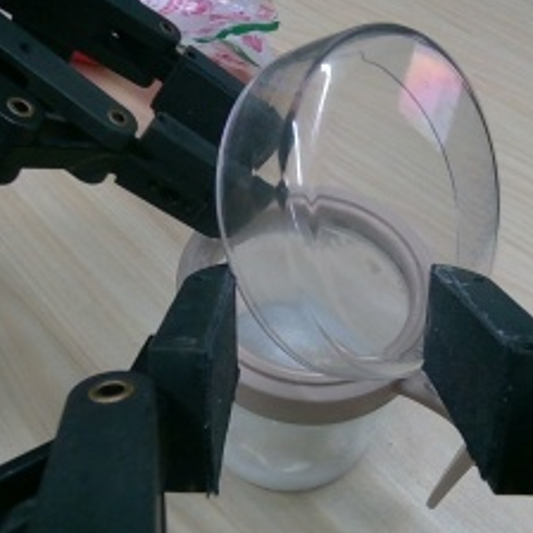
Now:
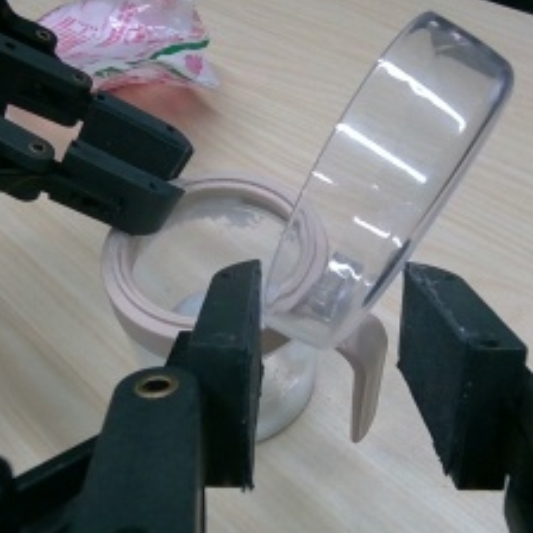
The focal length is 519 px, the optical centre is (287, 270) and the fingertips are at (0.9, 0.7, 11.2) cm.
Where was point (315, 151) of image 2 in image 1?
[377, 156]
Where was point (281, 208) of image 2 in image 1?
[377, 236]
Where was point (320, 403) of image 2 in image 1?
[381, 449]
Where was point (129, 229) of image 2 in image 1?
[204, 230]
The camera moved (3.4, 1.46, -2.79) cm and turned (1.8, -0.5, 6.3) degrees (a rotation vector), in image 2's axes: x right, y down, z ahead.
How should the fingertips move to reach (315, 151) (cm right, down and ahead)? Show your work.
Same point in image 1: (377, 156)
Lens distortion: small
With the camera's turn undone = (377, 156) rotated by (-1.8, 0.5, -6.3) degrees = (369, 163)
Shift in x = 369 - 315 = 54 px
Pixels from centre = 369 - 287 = 82 px
Depth = (focal length * move right - pixels from centre * move ahead) / shift = (519 * 3.4 - 82 * (-2.79)) / 54 = (1764.6 - (-228.78)) / 54 = 1993.38 / 54 = 36.9 cm
Right of the camera = (x - centre x) * depth / focal length = (315 - 287) * 36.9 / 519 = 2.0 cm
Down from the camera = (y - centre y) * depth / focal length = (151 - 270) * 36.9 / 519 = -8.5 cm
From the fingertips = (right, down, depth) - fingertips = (2.0, -8.5, 36.9) - (0.9, 0.7, 11.2) = (1.1, -9.2, 25.7) cm
Is that point where the fingertips would close? no
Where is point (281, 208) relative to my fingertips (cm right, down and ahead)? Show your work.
Same point in image 1: (377, 236)
Lens distortion: small
With the camera's turn undone = (377, 236) rotated by (-1.8, 0.5, -6.3) degrees = (378, 242)
Shift in x = 378 - 281 = 97 px
Pixels from centre = 378 - 287 = 91 px
Depth = (focal length * move right - pixels from centre * move ahead) / shift = (519 * 3.4 - 91 * (-2.79)) / 97 = (1764.6 - (-253.89)) / 97 = 2018.49 / 97 = 20.8 cm
Right of the camera = (x - centre x) * depth / focal length = (281 - 287) * 20.8 / 519 = -0.2 cm
Down from the camera = (y - centre y) * depth / focal length = (208 - 270) * 20.8 / 519 = -2.5 cm
From the fingertips = (right, down, depth) - fingertips = (-0.2, -2.5, 20.8) - (0.9, 0.7, 11.2) = (-1.1, -3.2, 9.6) cm
Is that point where the fingertips would close? no
